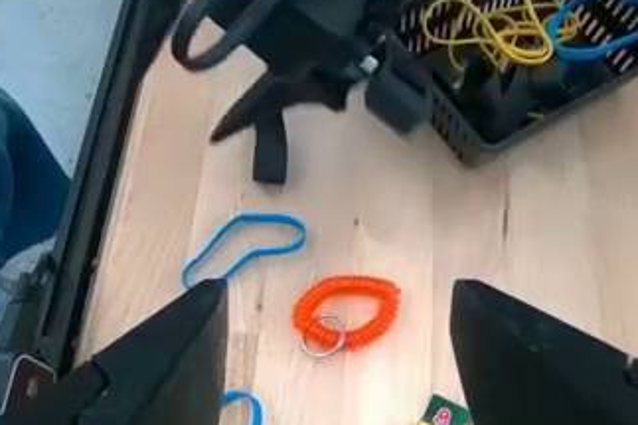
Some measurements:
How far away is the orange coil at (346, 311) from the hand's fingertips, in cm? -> around 25.1 centimetres
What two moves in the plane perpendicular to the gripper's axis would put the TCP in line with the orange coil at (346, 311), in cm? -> right: 2.2 centimetres, down: 12.8 centimetres
